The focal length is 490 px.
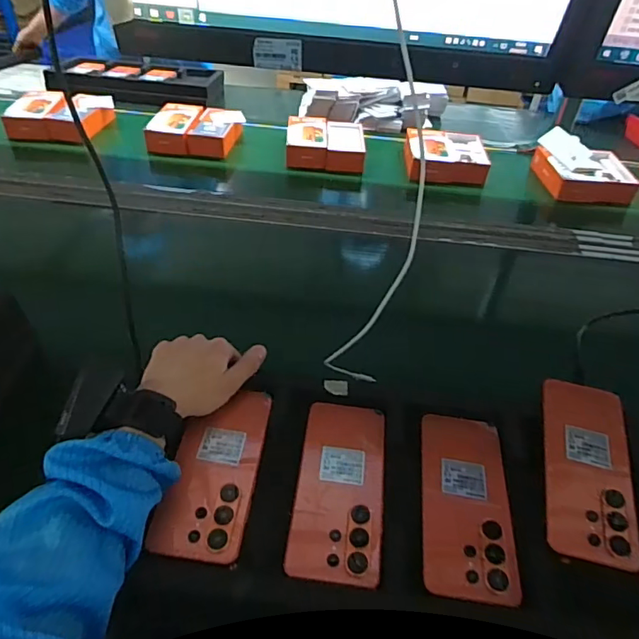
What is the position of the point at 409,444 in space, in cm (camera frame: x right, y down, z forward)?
(8.6, 12.0, 47.6)

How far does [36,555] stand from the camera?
1.071ft

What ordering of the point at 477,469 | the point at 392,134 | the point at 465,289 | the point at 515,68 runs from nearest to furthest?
the point at 515,68, the point at 477,469, the point at 392,134, the point at 465,289

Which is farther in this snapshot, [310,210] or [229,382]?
[310,210]

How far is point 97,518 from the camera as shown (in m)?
0.34

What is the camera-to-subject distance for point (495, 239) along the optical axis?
1035 mm

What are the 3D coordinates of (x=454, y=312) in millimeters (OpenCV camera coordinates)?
(482, -24, 1764)

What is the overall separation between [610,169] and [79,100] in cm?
134.8

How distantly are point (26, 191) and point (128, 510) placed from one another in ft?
3.20

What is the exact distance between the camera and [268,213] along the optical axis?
1.06 metres

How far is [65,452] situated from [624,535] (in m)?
0.45

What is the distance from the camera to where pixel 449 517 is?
1.381 ft

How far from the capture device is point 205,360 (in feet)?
1.55

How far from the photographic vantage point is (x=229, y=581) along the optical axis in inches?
14.97

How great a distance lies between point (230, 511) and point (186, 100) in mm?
1277

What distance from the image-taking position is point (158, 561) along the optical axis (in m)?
0.38

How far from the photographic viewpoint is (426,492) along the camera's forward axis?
1.440 feet

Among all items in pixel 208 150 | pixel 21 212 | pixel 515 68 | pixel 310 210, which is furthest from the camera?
pixel 21 212

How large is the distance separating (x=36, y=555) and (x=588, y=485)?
1.424ft

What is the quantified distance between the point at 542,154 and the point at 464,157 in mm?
197

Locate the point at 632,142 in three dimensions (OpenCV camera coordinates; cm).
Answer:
(86.9, -49.1, 137.3)

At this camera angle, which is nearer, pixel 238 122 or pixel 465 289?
pixel 238 122

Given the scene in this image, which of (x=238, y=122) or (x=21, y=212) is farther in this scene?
(x=21, y=212)
